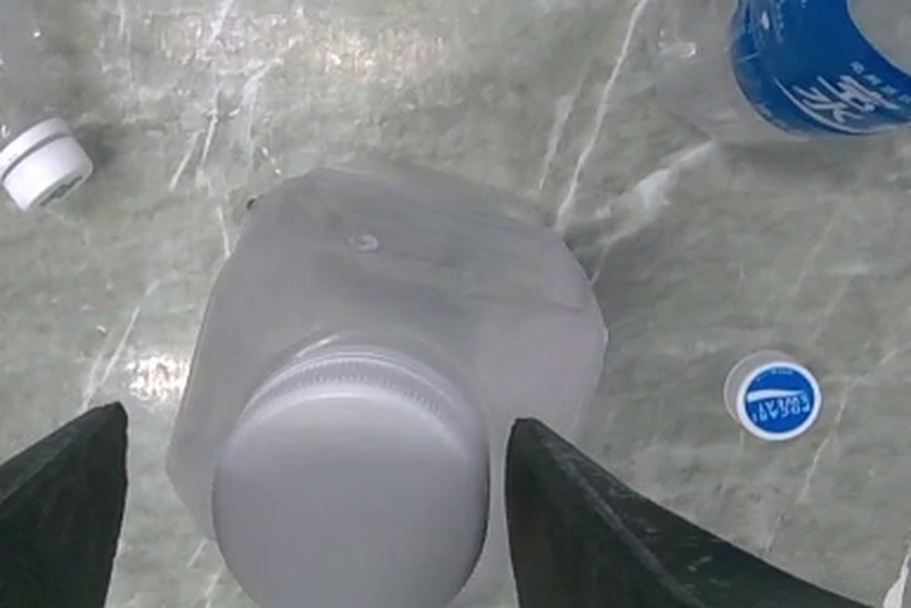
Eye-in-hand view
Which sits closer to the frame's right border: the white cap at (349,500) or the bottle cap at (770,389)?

The bottle cap

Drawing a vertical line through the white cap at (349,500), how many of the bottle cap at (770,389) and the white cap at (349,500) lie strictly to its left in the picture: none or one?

None

